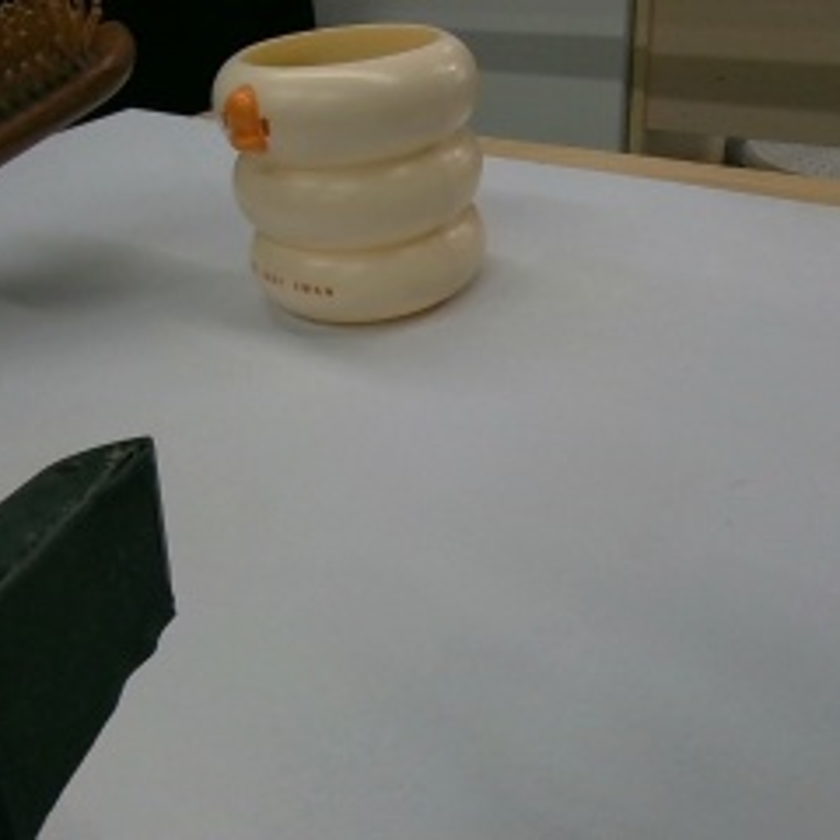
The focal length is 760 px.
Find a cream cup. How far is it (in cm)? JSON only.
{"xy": [362, 173], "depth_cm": 27.7}
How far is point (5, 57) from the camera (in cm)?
30.6
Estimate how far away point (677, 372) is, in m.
0.271
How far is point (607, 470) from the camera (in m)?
0.232
